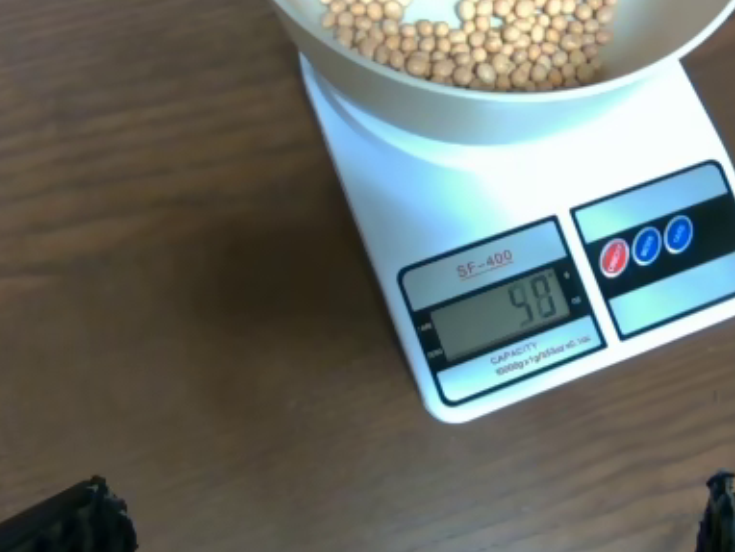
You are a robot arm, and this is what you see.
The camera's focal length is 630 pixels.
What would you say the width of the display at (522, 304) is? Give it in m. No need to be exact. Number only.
0.02
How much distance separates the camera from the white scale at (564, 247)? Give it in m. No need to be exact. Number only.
0.24
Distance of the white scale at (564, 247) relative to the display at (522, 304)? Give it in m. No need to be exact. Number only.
0.03
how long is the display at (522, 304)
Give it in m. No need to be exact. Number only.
0.05
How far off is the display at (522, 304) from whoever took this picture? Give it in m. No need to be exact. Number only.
0.24
